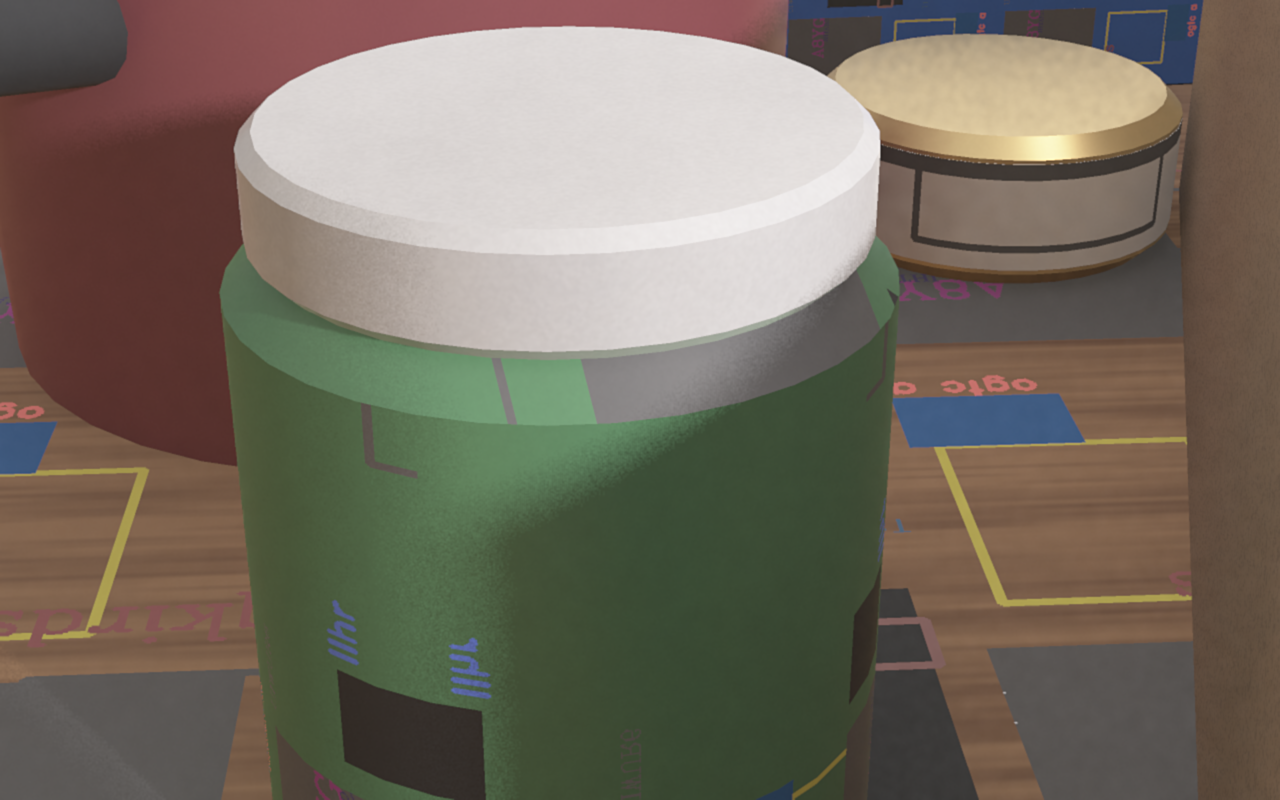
<question>Please compare the jar @ (563, 420) and the can @ (1016, 155) and say which is nearer to the camera.</question>
<answer>the jar</answer>
<question>Q: distance between the can @ (1016, 155) and the jar @ (563, 420)? Answer in cm. Roughly is fine. Say it as you would aloud.</question>
<answer>twenty-five centimetres</answer>
<question>quick q: point (756, 41) under 70 centimetres from the cam? (yes/no)</question>
<answer>yes</answer>
<question>Point (312, 231) — depth? Answer in cm. Roughly is fine. Say it as you would aloud.</question>
<answer>twenty-one centimetres</answer>
<question>Compare point (255, 707) with point (1010, 357): which one is closer to the camera?</question>
<answer>point (255, 707)</answer>
